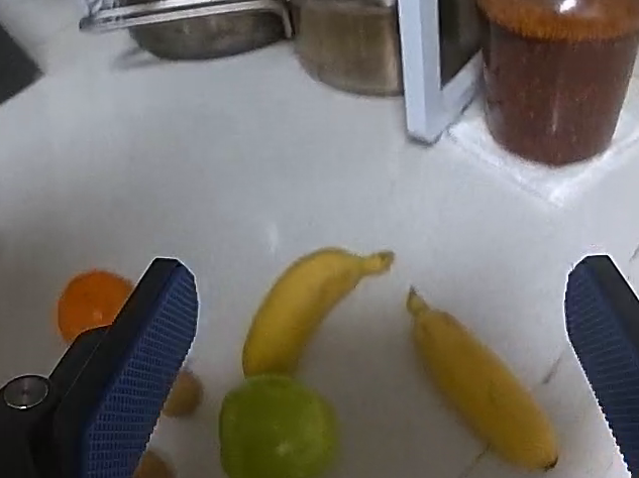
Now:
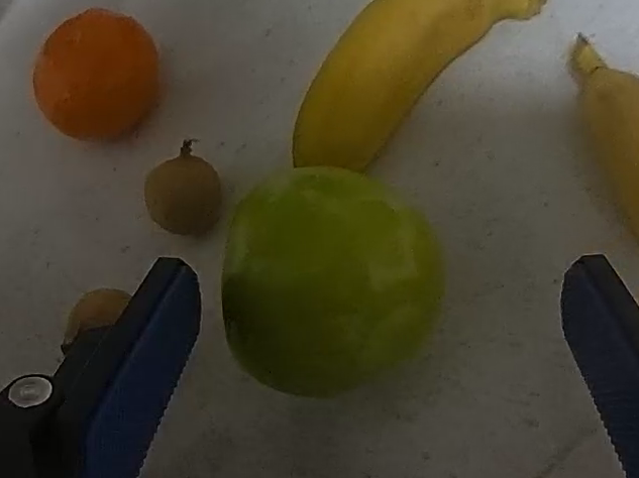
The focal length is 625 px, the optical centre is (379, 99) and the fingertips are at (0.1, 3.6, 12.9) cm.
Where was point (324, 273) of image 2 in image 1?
[278, 427]
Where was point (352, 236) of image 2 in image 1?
[288, 404]
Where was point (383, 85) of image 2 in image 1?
[294, 323]
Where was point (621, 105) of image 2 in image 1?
[434, 330]
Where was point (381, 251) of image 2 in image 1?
[304, 413]
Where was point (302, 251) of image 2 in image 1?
[259, 412]
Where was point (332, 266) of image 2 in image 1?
[277, 419]
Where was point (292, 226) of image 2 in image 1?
[252, 400]
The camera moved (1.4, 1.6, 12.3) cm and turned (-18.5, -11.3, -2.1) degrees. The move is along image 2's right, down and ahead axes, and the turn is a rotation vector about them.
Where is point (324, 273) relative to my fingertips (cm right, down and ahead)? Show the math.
Same point in image 1: (278, 427)
Lens distortion: too large to triangulate
Depth by eye: about 11.5 cm
Right of the camera = (x - centre x) * depth / focal length = (324 - 379) * 11.5 / 625 = -1.0 cm
Down from the camera = (y - centre y) * depth / focal length = (273 - 99) * 11.5 / 625 = 3.2 cm
From the fingertips = (right, down, depth) - fingertips = (-1.0, 3.2, 11.5) - (0.1, 3.6, 12.9) = (-1.1, -0.4, -1.4) cm
Would the fingertips close on that exact spot? yes
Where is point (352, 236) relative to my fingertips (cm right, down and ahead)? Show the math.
Same point in image 1: (288, 404)
Lens distortion: too large to triangulate
Depth by eye: about 11.8 cm
Right of the camera = (x - centre x) * depth / focal length = (352 - 379) * 11.8 / 625 = -0.5 cm
Down from the camera = (y - centre y) * depth / focal length = (236 - 99) * 11.8 / 625 = 2.6 cm
From the fingertips = (right, down, depth) - fingertips = (-0.5, 2.6, 11.8) - (0.1, 3.6, 12.9) = (-0.6, -1.0, -1.1) cm
Would the fingertips close on that exact spot? maybe
